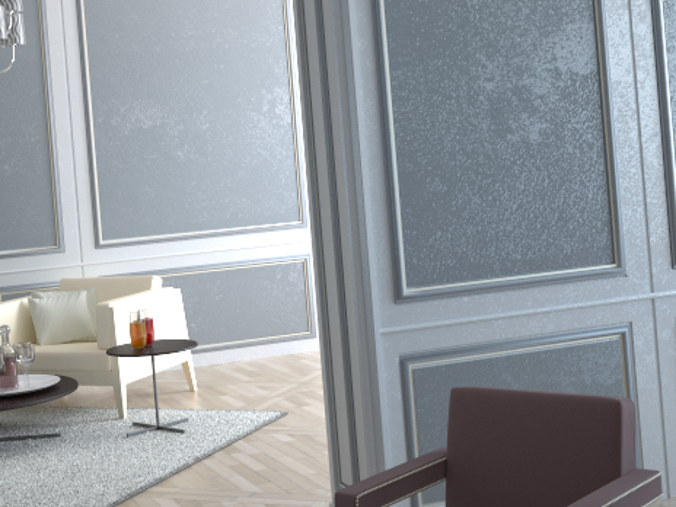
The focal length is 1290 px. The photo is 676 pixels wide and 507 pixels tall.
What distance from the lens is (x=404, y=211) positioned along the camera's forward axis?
3960 millimetres

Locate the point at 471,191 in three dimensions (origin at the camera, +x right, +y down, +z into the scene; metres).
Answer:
(0.41, -0.19, 4.04)

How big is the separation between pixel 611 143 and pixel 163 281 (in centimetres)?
376

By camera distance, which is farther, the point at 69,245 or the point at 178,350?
the point at 69,245

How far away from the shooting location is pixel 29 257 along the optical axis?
712cm

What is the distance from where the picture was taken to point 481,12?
13.2 feet

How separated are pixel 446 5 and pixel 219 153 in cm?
369

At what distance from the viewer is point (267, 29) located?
24.9 ft

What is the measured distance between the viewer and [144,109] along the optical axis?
733cm

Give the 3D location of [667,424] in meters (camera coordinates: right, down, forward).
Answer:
(1.07, 0.55, 4.36)

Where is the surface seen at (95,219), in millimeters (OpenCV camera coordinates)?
(-1372, -191, 7244)

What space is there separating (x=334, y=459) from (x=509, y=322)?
0.70 m

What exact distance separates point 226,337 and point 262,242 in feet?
1.95

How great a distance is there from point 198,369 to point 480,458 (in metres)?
4.46

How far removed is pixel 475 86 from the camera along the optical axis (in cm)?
403

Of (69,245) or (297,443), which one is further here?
(69,245)

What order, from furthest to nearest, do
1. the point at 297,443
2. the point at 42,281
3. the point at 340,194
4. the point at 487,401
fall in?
the point at 42,281, the point at 297,443, the point at 340,194, the point at 487,401

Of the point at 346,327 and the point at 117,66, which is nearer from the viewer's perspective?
the point at 346,327

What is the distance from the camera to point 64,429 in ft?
19.7

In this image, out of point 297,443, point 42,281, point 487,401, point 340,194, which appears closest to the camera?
point 487,401

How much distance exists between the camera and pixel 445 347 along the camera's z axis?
4.04m

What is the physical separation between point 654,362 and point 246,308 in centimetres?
364

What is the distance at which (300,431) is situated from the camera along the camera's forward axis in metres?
5.68
